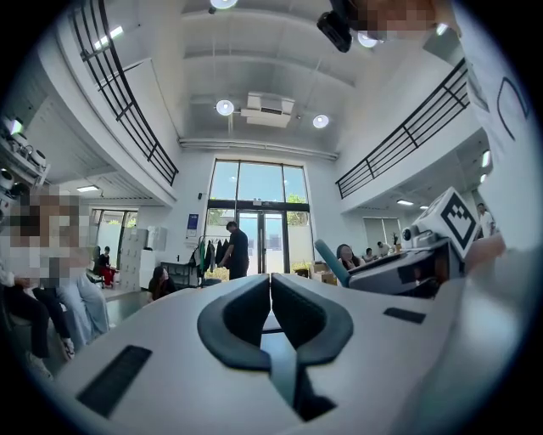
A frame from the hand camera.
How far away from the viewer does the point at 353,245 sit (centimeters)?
Looks like 401.7 cm.
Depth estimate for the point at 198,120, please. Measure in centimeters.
That's 373.9 cm.
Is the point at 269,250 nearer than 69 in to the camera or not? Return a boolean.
false
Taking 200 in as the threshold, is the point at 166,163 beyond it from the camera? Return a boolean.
false
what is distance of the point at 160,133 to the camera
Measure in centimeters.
I'd say 249.2 cm.
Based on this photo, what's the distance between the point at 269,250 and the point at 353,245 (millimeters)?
It comes to 2991 mm.
